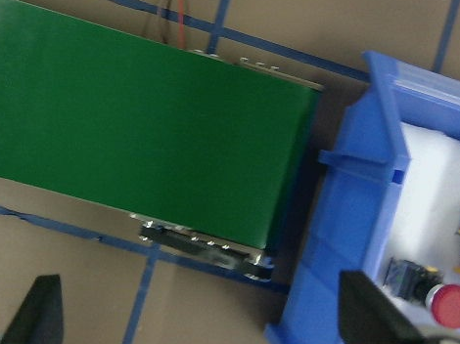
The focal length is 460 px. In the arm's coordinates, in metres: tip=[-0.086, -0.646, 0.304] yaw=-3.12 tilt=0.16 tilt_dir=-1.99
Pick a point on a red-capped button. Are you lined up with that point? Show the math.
Red-capped button: pixel (451, 304)
Going straight down, the gripper lands at: (159, 195)
Gap right in the image: about 0.243 m
Gap up in the image: about -0.097 m
Image right, in the arm's axes = (cos(yaw), sin(yaw)) = (cos(-3.12), sin(-3.12)) = (-1.000, -0.022)
Image up, in the arm's axes = (-sin(yaw), cos(yaw)) = (0.022, -1.000)
Move = gap right * image right + gap up * image up = 0.243 * (-1.000, -0.022) + (-0.097) * (0.022, -1.000) = (-0.245, 0.092) m
New position = tip + move = (-0.086, -0.646) + (-0.245, 0.092) = (-0.331, -0.554) m
Distance to move = sqrt((-0.245)^2 + 0.092^2) = 0.262 m
Lined up (within 0.02 m)? 0.262 >= 0.02, so no
